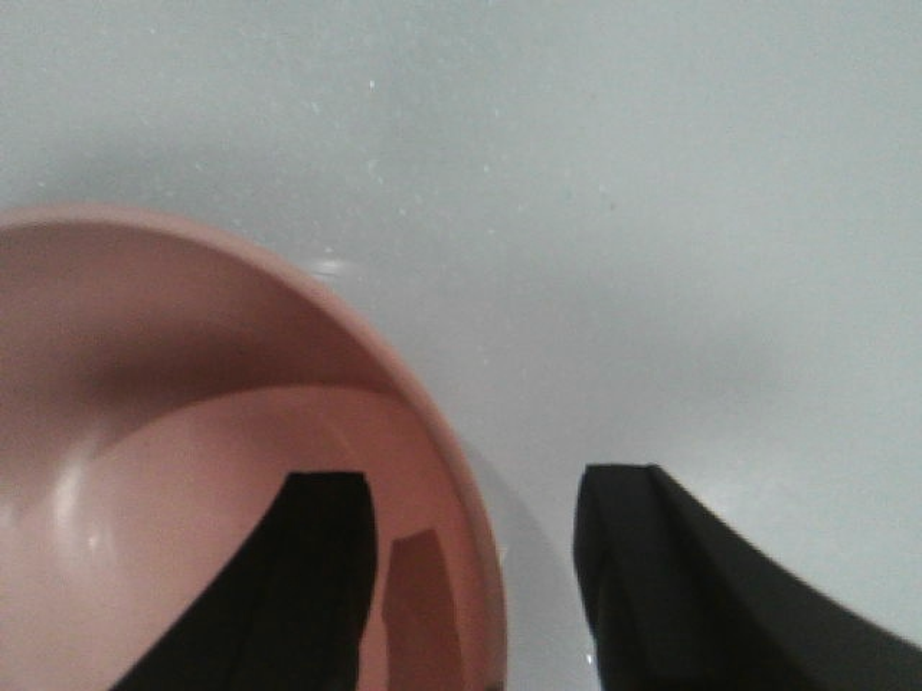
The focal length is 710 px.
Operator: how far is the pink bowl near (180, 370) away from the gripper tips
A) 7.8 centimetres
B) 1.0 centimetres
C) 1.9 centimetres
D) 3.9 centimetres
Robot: A) 7.8 centimetres
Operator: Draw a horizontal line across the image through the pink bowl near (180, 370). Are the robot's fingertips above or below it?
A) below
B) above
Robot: A) below
